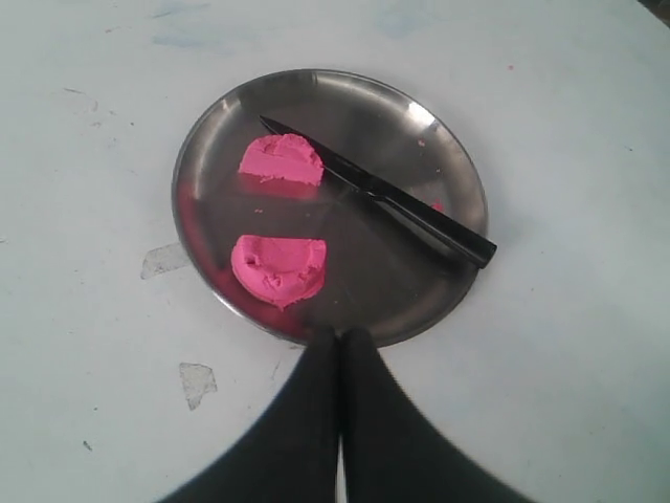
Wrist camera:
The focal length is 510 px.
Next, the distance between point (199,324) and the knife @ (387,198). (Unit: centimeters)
18.0
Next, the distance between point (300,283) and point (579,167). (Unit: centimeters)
32.1
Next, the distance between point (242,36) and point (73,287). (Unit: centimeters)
28.6
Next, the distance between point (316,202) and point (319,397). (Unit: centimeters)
35.1
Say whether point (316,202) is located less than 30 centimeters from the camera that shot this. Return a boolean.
false
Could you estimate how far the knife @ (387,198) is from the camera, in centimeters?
43.0
